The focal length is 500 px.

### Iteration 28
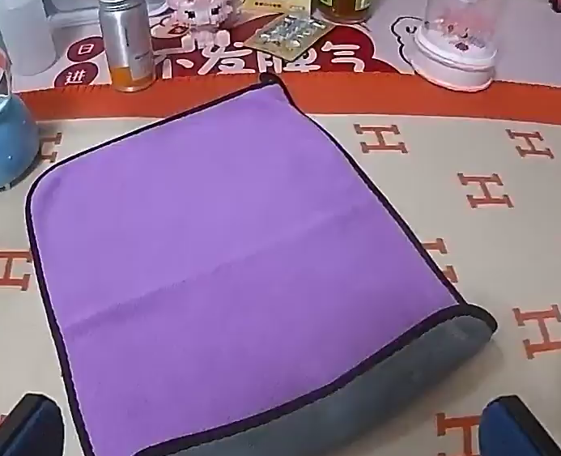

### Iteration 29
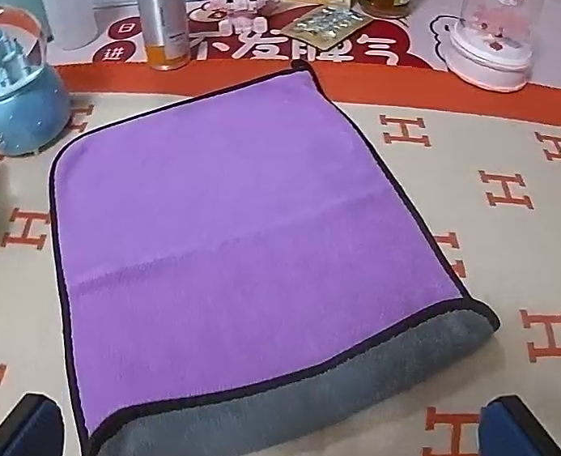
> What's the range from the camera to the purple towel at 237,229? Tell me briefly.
Around 39.3 centimetres.
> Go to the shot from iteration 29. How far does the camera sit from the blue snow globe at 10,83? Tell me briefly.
Its depth is about 41.4 centimetres.
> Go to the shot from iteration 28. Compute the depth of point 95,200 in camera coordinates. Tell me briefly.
Looks like 41.7 centimetres.
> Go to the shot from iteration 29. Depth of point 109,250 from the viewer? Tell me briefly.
About 38.0 centimetres from the camera.
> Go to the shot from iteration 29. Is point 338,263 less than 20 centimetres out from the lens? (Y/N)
N.
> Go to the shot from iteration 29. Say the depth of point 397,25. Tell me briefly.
About 61.9 centimetres from the camera.
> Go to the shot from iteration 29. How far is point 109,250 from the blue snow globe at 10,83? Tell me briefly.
Straight line: 20.2 centimetres.
